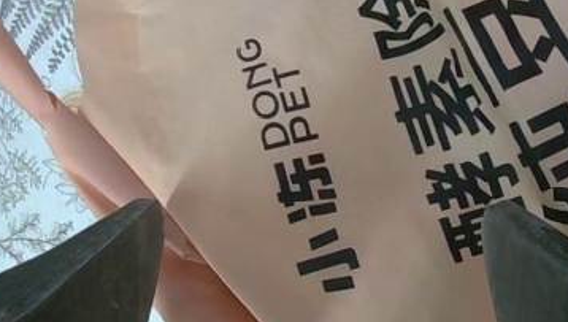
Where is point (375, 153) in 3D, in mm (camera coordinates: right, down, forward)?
(22, -2, 166)

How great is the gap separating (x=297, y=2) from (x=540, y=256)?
98 mm

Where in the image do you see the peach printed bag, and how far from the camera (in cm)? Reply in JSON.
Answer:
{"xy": [535, 57], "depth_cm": 15.8}

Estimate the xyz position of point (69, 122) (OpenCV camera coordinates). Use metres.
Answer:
(-0.052, -0.009, 0.171)

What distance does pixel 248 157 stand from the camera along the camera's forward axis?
165 millimetres

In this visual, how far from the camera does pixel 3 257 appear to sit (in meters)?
0.41

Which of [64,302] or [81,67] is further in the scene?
[81,67]

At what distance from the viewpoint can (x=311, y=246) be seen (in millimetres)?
159

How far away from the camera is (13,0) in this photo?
40.9cm

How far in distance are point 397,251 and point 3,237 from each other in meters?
0.32

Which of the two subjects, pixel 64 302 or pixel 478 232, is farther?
pixel 478 232

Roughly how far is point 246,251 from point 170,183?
0.02 metres

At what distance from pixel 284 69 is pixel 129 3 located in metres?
0.05

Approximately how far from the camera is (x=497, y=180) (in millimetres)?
162

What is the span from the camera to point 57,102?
0.17 metres

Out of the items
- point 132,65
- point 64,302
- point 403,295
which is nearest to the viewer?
point 64,302

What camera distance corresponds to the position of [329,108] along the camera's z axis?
168 mm

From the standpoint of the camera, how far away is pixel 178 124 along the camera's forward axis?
0.558 feet
